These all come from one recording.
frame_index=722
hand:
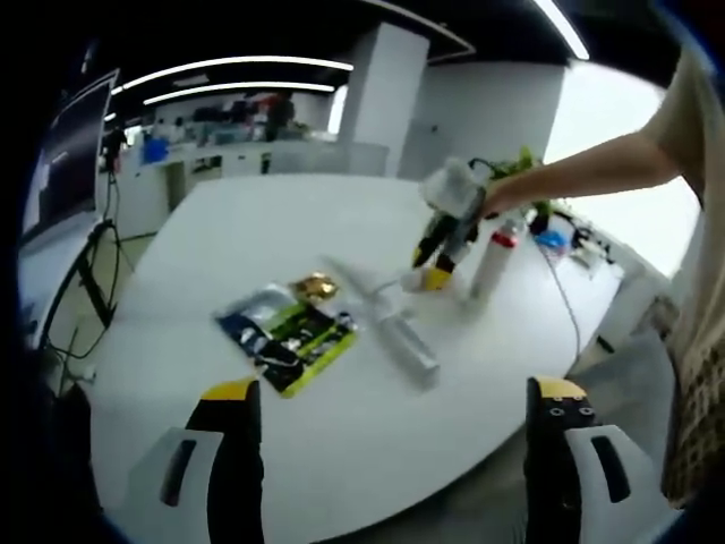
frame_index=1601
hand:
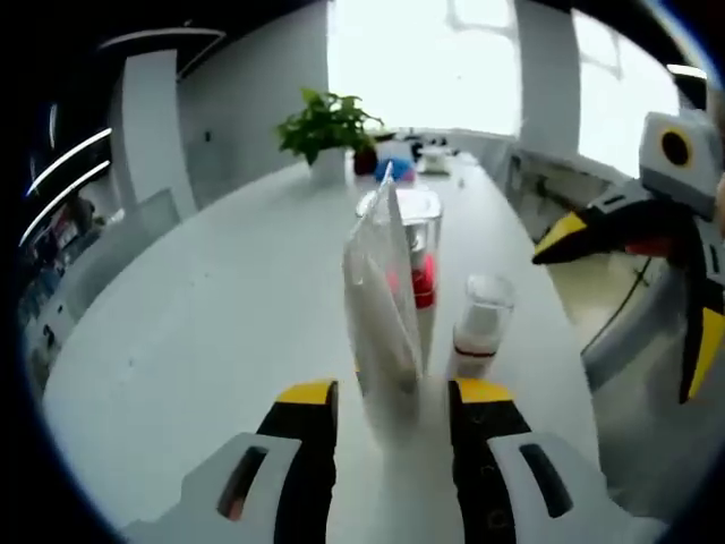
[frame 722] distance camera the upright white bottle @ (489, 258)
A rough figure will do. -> Approximately 13 inches
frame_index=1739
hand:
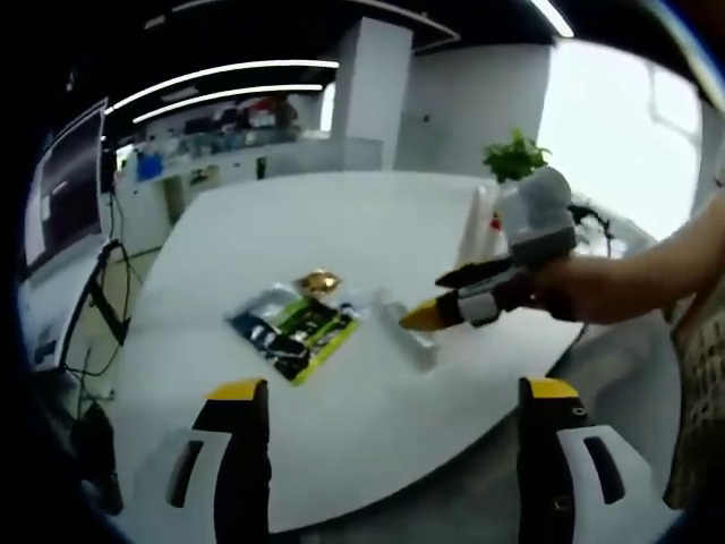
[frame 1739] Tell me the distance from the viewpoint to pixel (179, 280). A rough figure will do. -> Approximately 13 inches
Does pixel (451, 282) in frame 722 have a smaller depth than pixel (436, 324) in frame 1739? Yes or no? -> No
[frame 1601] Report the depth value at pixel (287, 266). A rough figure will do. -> Approximately 15 inches
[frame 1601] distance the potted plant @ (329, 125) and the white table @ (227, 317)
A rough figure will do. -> Approximately 27 inches
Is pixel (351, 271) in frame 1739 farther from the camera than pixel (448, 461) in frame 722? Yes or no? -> Yes
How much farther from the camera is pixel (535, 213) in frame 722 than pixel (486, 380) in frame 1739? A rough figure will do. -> 28 inches
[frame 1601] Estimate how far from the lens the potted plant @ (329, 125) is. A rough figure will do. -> Approximately 26 inches
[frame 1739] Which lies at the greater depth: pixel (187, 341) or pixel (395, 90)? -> Pixel (395, 90)
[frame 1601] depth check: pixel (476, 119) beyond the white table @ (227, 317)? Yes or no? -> Yes
